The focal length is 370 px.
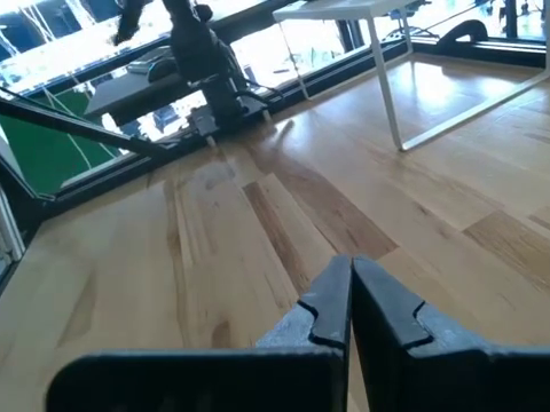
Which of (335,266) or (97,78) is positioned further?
(97,78)

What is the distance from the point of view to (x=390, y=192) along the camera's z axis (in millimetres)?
353

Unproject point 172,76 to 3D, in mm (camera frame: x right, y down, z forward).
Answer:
(-280, -361, 1070)

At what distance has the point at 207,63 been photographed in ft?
2.02

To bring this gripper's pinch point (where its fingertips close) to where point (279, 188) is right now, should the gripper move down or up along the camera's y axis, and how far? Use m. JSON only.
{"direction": "up", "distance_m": 0.040}

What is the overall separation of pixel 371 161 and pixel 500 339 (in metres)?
0.25

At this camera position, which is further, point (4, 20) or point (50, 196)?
point (4, 20)

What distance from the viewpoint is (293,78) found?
74.0cm

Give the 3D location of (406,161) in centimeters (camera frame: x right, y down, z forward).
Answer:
(14.1, -4.7, 38.6)

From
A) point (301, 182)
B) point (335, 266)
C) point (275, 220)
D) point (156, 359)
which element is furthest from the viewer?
point (301, 182)

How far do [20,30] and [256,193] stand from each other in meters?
3.61

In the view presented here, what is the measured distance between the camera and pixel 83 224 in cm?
58.0

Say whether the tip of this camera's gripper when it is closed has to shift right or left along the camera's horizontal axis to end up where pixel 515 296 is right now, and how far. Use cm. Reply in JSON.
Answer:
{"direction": "right", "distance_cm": 12.5}

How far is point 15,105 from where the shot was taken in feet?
1.93

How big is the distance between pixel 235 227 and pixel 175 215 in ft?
0.37

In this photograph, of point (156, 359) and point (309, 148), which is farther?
point (309, 148)

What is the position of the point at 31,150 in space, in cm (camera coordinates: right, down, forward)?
(-180.4, -41.6, 298.5)

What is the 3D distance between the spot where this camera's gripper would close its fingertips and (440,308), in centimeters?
15.4

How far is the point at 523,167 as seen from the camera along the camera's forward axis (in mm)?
305

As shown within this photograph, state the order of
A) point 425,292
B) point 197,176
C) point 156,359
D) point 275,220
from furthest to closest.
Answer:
point 197,176 > point 275,220 > point 425,292 > point 156,359

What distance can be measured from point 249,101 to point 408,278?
51.8 centimetres

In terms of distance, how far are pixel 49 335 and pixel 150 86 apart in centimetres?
82.1

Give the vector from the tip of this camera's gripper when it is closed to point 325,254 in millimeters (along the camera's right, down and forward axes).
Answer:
(21, 23, 208)

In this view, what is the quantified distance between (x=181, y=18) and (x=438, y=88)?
15.87 inches

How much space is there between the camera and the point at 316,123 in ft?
1.88

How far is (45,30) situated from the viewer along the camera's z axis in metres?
3.20

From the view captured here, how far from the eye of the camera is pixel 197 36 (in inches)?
23.56
